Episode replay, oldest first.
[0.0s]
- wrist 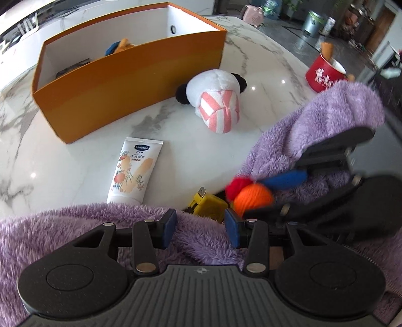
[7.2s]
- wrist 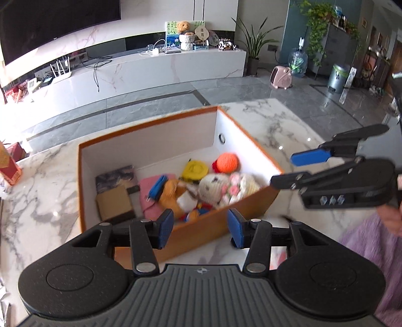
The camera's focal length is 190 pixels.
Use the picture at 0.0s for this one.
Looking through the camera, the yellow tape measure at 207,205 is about 8.6 inches away.
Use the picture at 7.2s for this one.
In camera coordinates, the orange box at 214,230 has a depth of 10.3 inches.
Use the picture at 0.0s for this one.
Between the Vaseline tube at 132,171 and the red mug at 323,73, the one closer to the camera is the Vaseline tube.
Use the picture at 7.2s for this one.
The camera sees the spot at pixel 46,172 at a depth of 15.0 inches.
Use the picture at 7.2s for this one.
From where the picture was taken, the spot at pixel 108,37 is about 48.4 inches away.
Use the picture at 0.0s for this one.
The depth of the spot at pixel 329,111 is 7.6 inches.
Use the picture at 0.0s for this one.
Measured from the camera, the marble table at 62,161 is 9.0 inches away.
